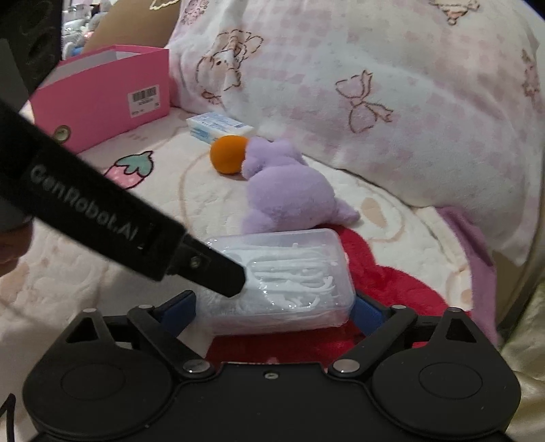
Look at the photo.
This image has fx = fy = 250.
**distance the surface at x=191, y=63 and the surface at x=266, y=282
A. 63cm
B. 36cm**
B.

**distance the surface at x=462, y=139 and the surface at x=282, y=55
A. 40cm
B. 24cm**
B.

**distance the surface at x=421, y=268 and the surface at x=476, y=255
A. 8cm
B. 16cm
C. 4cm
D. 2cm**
A.

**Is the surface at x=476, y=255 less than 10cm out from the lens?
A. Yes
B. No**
B.

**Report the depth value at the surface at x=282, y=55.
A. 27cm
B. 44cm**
A.

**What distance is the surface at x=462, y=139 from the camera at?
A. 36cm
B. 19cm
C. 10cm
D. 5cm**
B.

